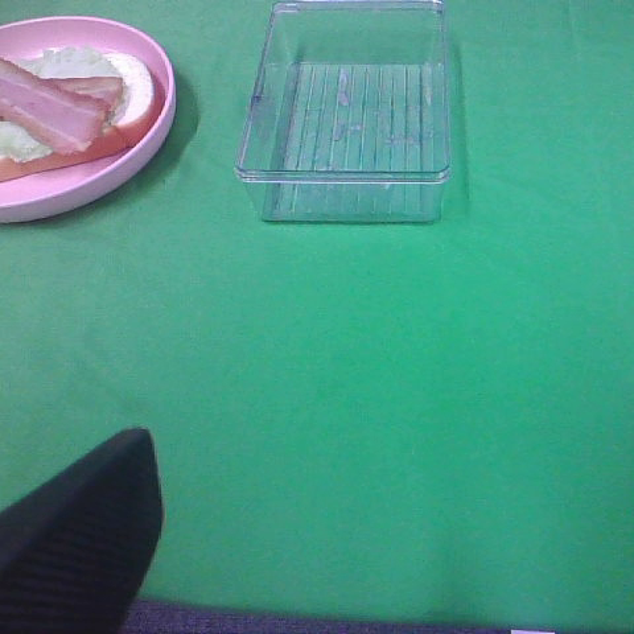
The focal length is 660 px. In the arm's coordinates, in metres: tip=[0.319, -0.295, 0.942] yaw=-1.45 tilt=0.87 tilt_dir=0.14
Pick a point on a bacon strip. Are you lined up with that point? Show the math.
Bacon strip: at (64, 119)
Where the gripper would land, going straight down: (388, 584)
Error right in the image: about -0.226 m
Error up in the image: about 0.299 m
Image right, in the arm's axes = (cos(yaw), sin(yaw)) = (cos(-1.45), sin(-1.45)) = (0.121, -0.993)
Image up, in the arm's axes = (-sin(yaw), cos(yaw)) = (0.993, 0.121)
Move = error right * image right + error up * image up = -0.226 * (0.121, -0.993) + 0.299 * (0.993, 0.121) = (0.270, 0.261) m
New position = tip + move = (0.319, -0.295) + (0.270, 0.261) = (0.589, -0.034) m
Length of the move = sqrt(0.270^2 + 0.261^2) = 0.376 m
Lined up (within 0.02 m)? 0.376 >= 0.02, so no
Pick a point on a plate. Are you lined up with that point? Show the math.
Plate: at (42, 194)
Where the gripper would land, going straight down: (388, 584)
Error right in the image: about -0.221 m
Error up in the image: about 0.231 m
Image right, in the arm's axes = (cos(yaw), sin(yaw)) = (cos(-1.45), sin(-1.45)) = (0.121, -0.993)
Image up, in the arm's axes = (-sin(yaw), cos(yaw)) = (0.993, 0.121)
Move = error right * image right + error up * image up = -0.221 * (0.121, -0.993) + 0.231 * (0.993, 0.121) = (0.203, 0.247) m
New position = tip + move = (0.319, -0.295) + (0.203, 0.247) = (0.522, -0.048) m
Length of the move = sqrt(0.203^2 + 0.247^2) = 0.320 m
Lined up (within 0.02 m)? 0.320 >= 0.02, so no
